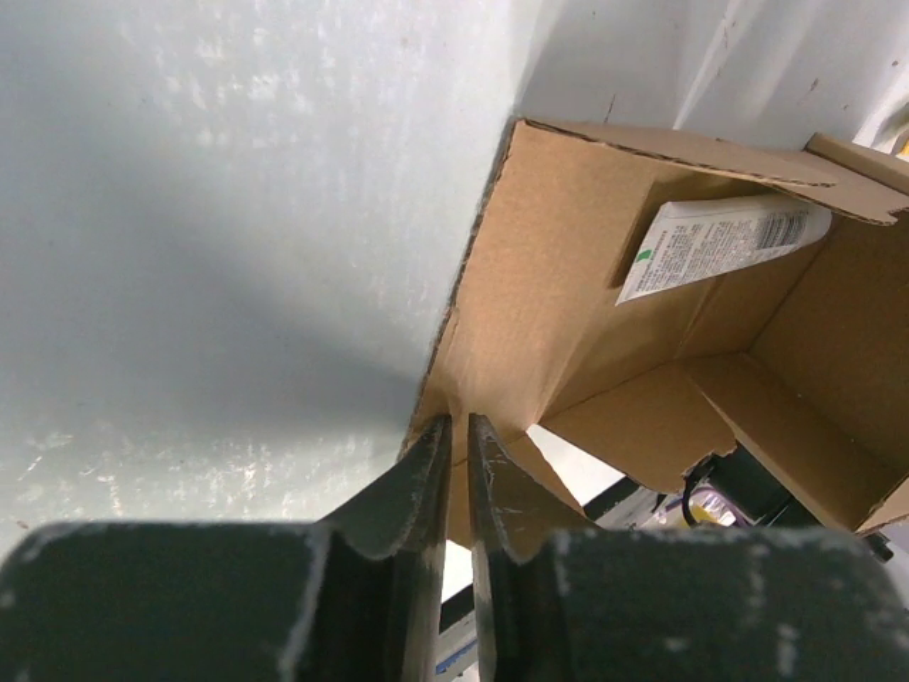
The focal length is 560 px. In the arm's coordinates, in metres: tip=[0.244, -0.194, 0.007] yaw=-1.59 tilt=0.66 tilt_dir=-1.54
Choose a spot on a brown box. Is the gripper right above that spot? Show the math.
Brown box: at (781, 355)
Where the gripper would land: (450, 409)
Gap right in the image ~ 0.158 m
Gap up in the image ~ -0.062 m, ignoring height (the point only appears above the landing spot because of the viewpoint)
Image right, in the arm's axes = (cos(yaw), sin(yaw)) = (cos(-1.59), sin(-1.59)) = (-0.019, -1.000)
Image up, in the arm's axes = (-sin(yaw), cos(yaw)) = (1.000, -0.019)
Move = gap right * image right + gap up * image up = 0.158 * (-0.019, -1.000) + (-0.062) * (1.000, -0.019) = (-0.065, -0.157) m
New position = tip + move = (0.244, -0.194) + (-0.065, -0.157) = (0.179, -0.351) m
Distance to move = sqrt((-0.065)**2 + (-0.157)**2) = 0.170 m
Lined up (within 0.02 m)? 0.170 >= 0.02, so no
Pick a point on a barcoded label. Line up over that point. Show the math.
Barcoded label: at (781, 228)
Where the gripper would land: (450, 409)
Gap right in the image ~ 0.122 m
Gap up in the image ~ 0.014 m
Image right, in the arm's axes = (cos(yaw), sin(yaw)) = (cos(-1.59), sin(-1.59)) = (-0.019, -1.000)
Image up, in the arm's axes = (-sin(yaw), cos(yaw)) = (1.000, -0.019)
Move = gap right * image right + gap up * image up = 0.122 * (-0.019, -1.000) + 0.014 * (1.000, -0.019) = (0.012, -0.122) m
New position = tip + move = (0.244, -0.194) + (0.012, -0.122) = (0.256, -0.316) m
Distance to move = sqrt(0.012**2 + (-0.122)**2) = 0.123 m
Lined up already (within 0.02 m)? 0.123 >= 0.02, so no
